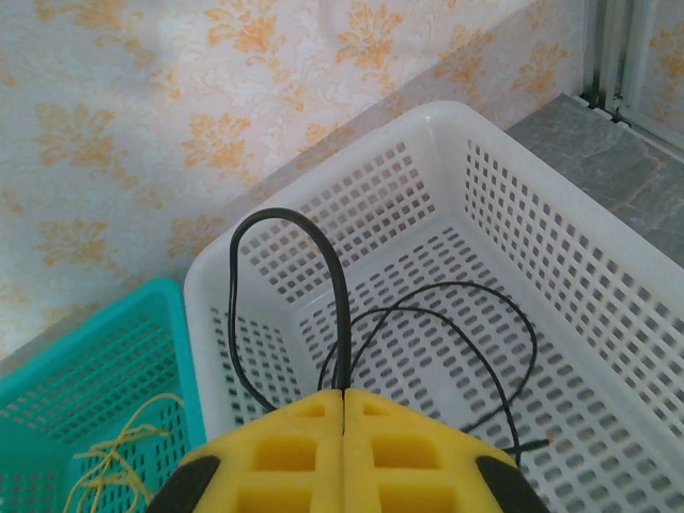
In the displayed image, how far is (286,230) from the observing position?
354 millimetres

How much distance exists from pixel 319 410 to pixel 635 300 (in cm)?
21.1

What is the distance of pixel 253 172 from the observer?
0.358m

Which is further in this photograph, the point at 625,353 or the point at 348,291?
the point at 348,291

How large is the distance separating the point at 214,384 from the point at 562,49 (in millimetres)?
425

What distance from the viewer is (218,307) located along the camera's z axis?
0.334m

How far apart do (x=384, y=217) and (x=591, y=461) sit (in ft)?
0.761

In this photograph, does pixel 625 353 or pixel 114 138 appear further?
pixel 114 138

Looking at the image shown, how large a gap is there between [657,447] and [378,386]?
18.0 cm

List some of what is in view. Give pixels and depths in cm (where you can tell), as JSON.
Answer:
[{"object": "white basket", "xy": [426, 120], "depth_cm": 32.8}, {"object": "black cable", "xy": [342, 311]}]

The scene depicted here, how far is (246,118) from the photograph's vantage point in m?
0.323

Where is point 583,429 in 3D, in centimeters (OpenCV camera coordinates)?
(15.1, 11.2, 26.3)

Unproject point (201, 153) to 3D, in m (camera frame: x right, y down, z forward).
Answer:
(-0.114, -0.079, 0.328)

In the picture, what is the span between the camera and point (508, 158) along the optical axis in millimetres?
276

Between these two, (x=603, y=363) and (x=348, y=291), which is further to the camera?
(x=348, y=291)

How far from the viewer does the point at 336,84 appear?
1.093 feet

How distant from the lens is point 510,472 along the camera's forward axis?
59 millimetres

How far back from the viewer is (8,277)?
33.4 cm
